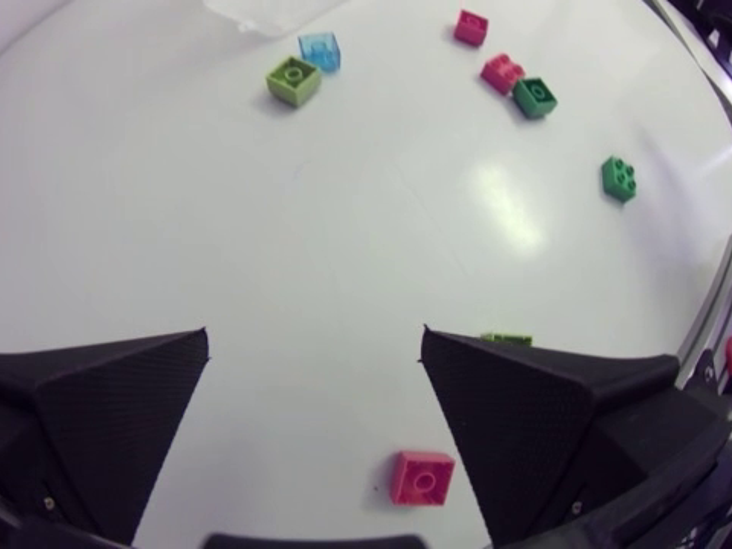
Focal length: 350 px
Give an estimate of the distance between the surface at 234,166 and the surface at 590,157. Roughly 32.3 cm
For my depth test, please say which of the surface at 601,255 and the surface at 211,322 is the farther object. The surface at 601,255
Guess how far the surface at 160,360 is from the lens. Roughly 7.2 cm
